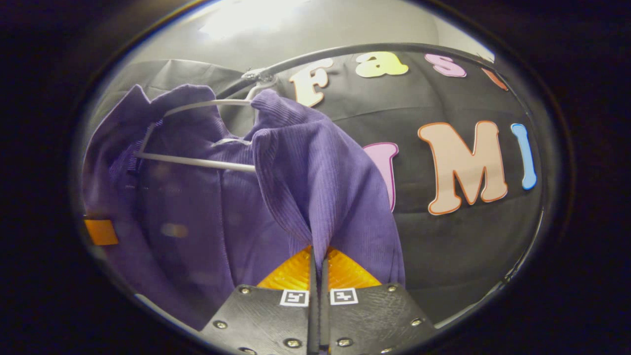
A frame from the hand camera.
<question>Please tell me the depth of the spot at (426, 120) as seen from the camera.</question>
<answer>36.8 cm.</answer>
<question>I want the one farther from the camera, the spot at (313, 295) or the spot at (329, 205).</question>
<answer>The spot at (329, 205).</answer>
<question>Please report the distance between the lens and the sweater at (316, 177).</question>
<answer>13.1 cm.</answer>
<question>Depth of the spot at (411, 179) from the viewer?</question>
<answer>38.3 cm.</answer>
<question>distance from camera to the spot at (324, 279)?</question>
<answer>8.0 cm.</answer>
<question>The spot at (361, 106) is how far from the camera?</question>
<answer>48.6 cm.</answer>
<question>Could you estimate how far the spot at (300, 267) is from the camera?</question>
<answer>9.6 cm.</answer>
